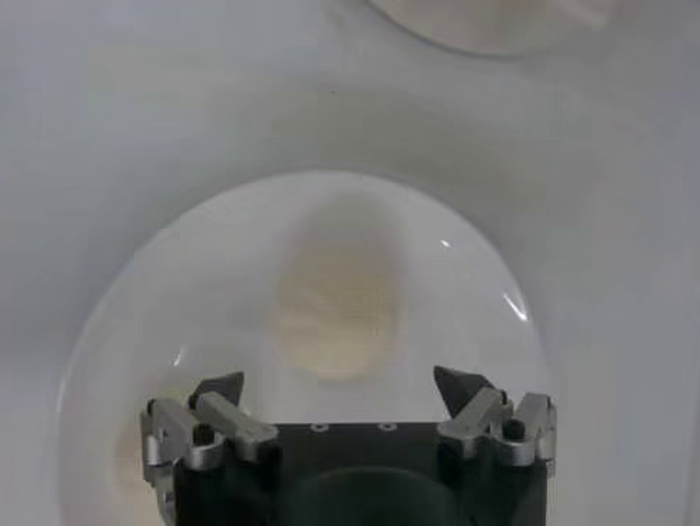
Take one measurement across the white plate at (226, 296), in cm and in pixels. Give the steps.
Actual size ≈ 28.1 cm
Edges: (60, 402), (496, 254)
Size in the image = √((496 - 60)² + (402 - 254)²) = 460 px
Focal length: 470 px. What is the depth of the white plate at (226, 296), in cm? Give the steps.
Depth = focal length × actual size / size in the image = 470 × 28.1 / 460 = 28.7 cm
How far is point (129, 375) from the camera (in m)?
0.27
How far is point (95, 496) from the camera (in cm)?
26.7
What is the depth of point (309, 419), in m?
0.30
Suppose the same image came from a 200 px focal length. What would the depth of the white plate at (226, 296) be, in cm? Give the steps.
Depth = focal length × actual size / size in the image = 200 × 28.1 / 460 = 12.2 cm
